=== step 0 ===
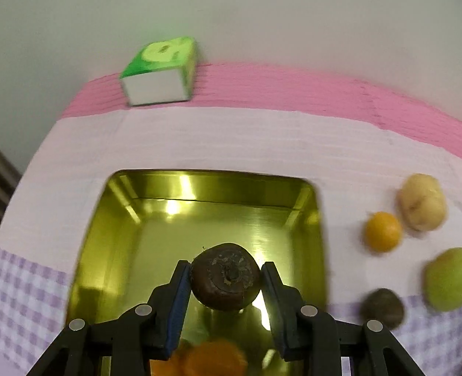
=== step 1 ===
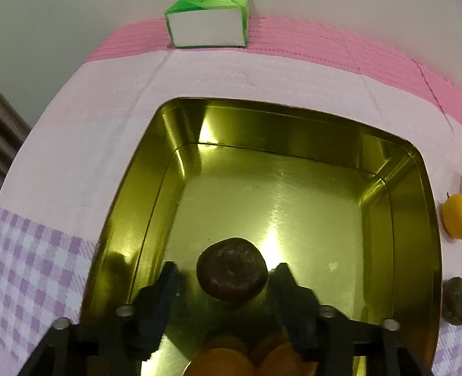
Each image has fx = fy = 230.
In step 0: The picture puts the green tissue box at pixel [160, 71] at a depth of 11 in.
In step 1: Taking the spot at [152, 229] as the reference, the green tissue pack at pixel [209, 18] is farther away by 3 in.
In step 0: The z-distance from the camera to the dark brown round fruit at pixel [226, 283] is 4 in.
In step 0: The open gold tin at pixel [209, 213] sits 8 in from the camera.
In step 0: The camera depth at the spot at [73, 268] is 7 in.
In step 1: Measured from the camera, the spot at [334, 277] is 5 in away.
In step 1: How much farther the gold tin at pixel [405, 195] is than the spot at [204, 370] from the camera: 2 in.
